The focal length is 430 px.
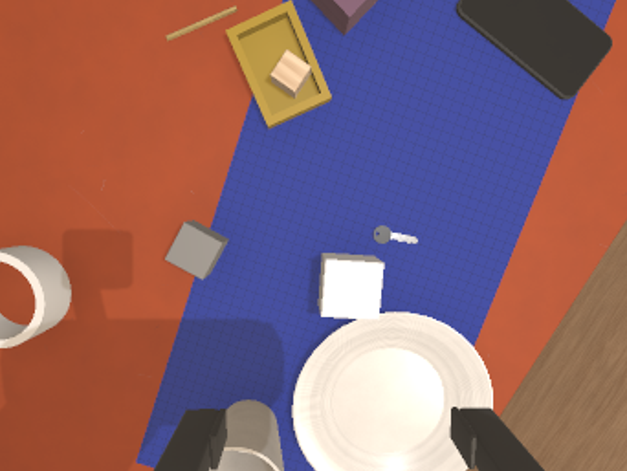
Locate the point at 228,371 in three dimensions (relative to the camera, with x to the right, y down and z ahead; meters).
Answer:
(-0.091, 0.145, 0.452)

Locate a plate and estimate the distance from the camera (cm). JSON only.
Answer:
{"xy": [387, 405], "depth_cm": 45.8}

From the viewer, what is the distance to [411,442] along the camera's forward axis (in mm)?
462

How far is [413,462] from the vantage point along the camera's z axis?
1.505 ft

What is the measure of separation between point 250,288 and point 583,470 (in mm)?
620

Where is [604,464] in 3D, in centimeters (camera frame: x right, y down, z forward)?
(43.6, 34.5, 64.2)

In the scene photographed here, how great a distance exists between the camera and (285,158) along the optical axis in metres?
0.44

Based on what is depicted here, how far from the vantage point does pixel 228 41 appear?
0.43 metres

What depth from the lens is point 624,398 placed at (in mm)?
672

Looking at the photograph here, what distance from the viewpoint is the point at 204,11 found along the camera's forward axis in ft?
1.40

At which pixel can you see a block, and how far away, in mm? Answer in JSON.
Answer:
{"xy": [351, 286], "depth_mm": 395}

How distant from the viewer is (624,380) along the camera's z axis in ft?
2.26

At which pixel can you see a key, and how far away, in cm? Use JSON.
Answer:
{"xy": [389, 235], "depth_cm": 44.5}

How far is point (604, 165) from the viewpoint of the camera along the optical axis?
45.3cm

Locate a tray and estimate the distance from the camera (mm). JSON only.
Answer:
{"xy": [263, 52], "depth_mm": 426}
